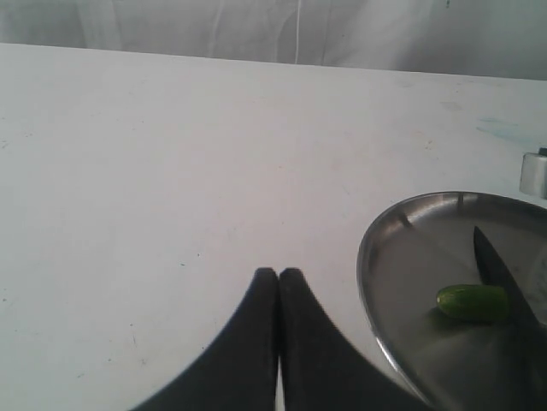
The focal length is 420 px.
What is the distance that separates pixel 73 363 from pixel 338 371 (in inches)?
9.45

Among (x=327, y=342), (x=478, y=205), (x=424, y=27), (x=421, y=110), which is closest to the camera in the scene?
(x=327, y=342)

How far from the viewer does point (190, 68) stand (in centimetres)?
68.9

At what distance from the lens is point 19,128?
0.477 metres

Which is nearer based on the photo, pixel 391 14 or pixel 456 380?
pixel 456 380

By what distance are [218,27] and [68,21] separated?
0.251 metres

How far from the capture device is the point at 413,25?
69.6 centimetres

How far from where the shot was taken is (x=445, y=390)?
26.1cm

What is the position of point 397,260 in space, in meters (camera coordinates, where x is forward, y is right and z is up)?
(0.348, 0.103, -0.061)

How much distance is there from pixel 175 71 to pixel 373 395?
665mm

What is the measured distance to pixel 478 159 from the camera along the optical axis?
1.652ft

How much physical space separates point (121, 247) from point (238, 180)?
136 millimetres

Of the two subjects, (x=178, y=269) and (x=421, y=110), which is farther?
(x=421, y=110)

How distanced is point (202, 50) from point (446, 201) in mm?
508

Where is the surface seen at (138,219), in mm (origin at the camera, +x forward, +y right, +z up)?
(366, -116, -29)

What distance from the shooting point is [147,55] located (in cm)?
72.5

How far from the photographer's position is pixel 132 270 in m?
0.319

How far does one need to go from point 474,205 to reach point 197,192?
0.266 metres

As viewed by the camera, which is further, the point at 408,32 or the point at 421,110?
the point at 408,32

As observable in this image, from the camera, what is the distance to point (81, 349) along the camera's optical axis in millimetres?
263

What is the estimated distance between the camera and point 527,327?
291 millimetres

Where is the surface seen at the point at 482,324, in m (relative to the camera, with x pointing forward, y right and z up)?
(0.304, 0.151, -0.098)

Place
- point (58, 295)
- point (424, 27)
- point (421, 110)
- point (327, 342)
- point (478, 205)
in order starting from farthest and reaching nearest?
point (424, 27), point (421, 110), point (478, 205), point (58, 295), point (327, 342)
